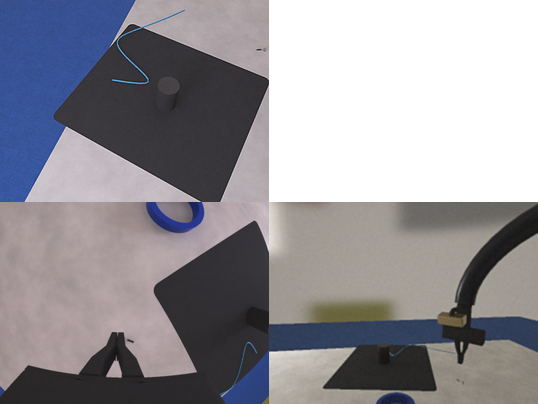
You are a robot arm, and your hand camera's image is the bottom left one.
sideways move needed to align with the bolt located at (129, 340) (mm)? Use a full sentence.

In the left-right direction, the bolt located at (129, 340) is displaced from the claw by 13 mm right.

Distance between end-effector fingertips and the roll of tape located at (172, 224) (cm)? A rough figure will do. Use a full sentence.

The distance separating the roll of tape located at (172, 224) from the fingertips is 17 cm.

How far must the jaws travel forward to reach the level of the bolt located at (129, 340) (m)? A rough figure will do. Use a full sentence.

The forward offset of the bolt located at (129, 340) from the gripper's fingertips along the tool axis is 0.08 m.

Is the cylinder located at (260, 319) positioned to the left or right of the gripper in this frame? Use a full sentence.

Horizontally, the cylinder located at (260, 319) is offset from the gripper to the right.

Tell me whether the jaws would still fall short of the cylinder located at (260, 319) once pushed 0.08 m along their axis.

no

